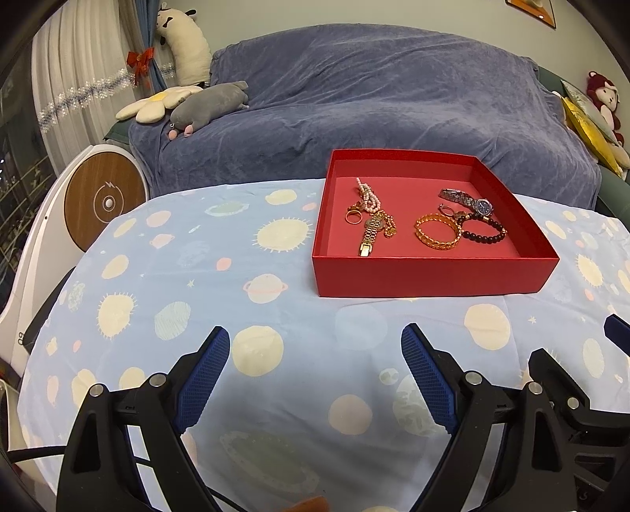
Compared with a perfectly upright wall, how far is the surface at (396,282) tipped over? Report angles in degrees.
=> About 0 deg
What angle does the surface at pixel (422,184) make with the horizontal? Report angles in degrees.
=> About 4 deg
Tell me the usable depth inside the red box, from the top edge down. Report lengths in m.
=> About 0.05 metres
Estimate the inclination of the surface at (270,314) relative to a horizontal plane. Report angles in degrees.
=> About 0 deg
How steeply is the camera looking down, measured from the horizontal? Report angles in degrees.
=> About 43 deg
